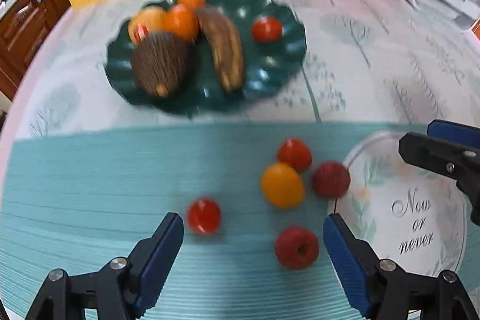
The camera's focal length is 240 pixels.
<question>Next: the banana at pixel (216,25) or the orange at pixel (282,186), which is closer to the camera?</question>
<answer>orange</answer>
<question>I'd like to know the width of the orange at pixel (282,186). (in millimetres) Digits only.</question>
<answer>31</answer>
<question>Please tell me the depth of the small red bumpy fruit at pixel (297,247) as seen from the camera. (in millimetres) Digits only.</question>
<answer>158</answer>
